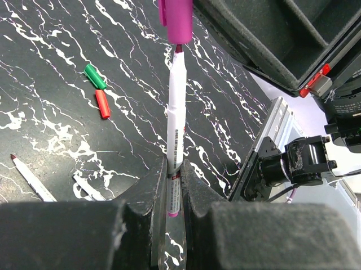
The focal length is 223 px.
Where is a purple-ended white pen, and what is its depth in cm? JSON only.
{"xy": [175, 118], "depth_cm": 11.6}
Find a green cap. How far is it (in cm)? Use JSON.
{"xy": [95, 76], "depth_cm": 32.7}
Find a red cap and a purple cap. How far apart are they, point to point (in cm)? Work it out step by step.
Red cap: at (102, 104), depth ≈ 32.0 cm
Purple cap: at (176, 19), depth ≈ 8.9 cm
Gap across the image ≈ 10.6 cm
Depth gap = 32.0 - 8.9 = 23.1 cm
Total distance = sqrt(gap across the image^2 + depth gap^2) = sqrt(10.6^2 + 23.1^2) = 25.4 cm
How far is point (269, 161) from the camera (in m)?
0.47
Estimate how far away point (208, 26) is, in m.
0.12
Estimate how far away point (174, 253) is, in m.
0.32
